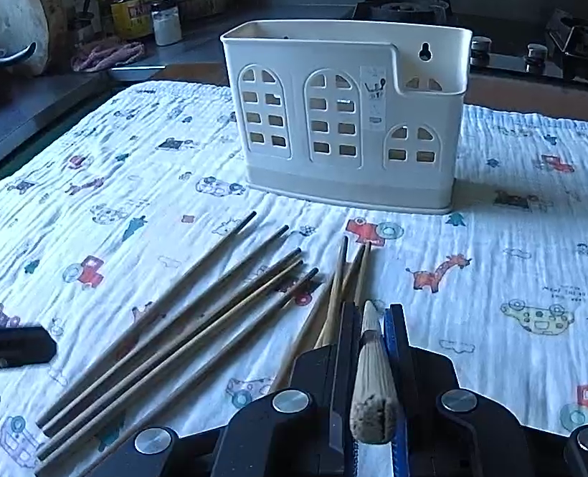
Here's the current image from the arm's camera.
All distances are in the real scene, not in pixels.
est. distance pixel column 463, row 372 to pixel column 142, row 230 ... 0.284 metres.
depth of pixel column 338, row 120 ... 0.329 metres.
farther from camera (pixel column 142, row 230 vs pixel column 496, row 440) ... Pixel column 142, row 230.
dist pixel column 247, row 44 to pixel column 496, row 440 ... 0.321 metres.
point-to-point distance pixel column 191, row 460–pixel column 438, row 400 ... 0.047 metres.
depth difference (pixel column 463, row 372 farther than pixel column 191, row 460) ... 0.166 metres.
